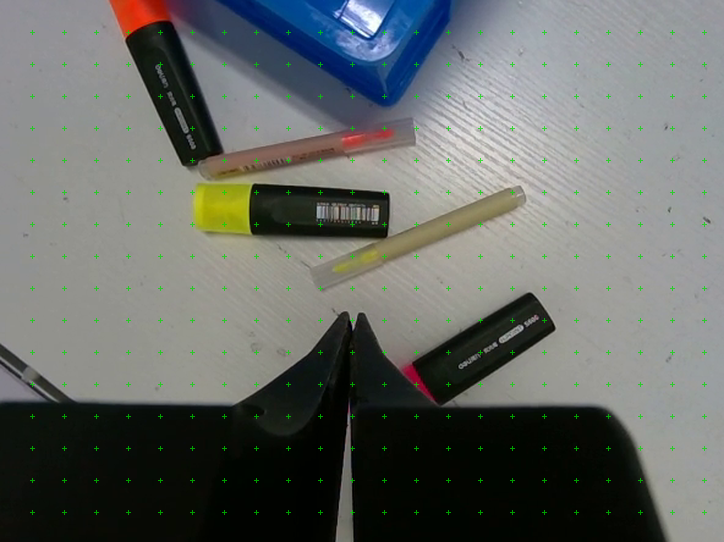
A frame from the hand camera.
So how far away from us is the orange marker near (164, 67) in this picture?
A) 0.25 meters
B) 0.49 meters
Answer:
A) 0.25 meters
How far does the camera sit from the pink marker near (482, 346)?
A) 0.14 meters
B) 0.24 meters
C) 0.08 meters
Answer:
B) 0.24 meters
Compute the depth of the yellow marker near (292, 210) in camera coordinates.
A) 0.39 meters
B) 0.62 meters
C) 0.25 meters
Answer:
C) 0.25 meters
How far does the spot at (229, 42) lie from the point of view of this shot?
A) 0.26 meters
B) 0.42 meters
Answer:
A) 0.26 meters
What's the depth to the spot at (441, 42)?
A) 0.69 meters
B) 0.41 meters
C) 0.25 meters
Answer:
C) 0.25 meters
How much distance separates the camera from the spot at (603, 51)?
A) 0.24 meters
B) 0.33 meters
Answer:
A) 0.24 meters
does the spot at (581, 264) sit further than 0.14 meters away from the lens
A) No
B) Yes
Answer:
B) Yes
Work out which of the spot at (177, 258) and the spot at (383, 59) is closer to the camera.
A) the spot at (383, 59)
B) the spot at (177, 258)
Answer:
A) the spot at (383, 59)
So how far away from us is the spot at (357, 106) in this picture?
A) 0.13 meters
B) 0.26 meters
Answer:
B) 0.26 meters
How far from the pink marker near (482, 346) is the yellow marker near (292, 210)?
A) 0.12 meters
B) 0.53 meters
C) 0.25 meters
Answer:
A) 0.12 meters
